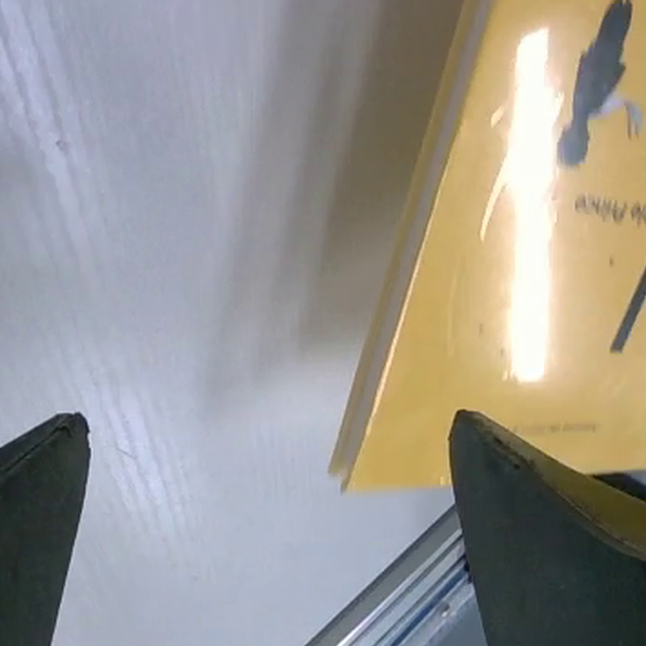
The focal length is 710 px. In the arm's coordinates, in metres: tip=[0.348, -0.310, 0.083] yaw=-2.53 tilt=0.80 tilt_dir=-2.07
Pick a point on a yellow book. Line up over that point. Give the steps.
Yellow book: at (639, 75)
Going straight down, the gripper lands at: (102, 318)
Offset right in the image ≈ 0.130 m
Offset up in the image ≈ 0.055 m
Image right, in the arm's axes = (cos(yaw), sin(yaw)) = (cos(-2.53), sin(-2.53)) = (-0.819, -0.574)
Image up, in the arm's axes = (-sin(yaw), cos(yaw)) = (0.574, -0.819)
Move = offset right · image right + offset up · image up = 0.130 · (-0.819, -0.574) + 0.055 · (0.574, -0.819) = (-0.075, -0.120) m
Goal = tip + move = (0.348, -0.310) + (-0.075, -0.120) = (0.273, -0.430) m
Length of the move = √((-0.075)² + (-0.120)²) = 0.142 m
Lined up before moving (within 0.02 m)? 0.142 ≥ 0.02, so no
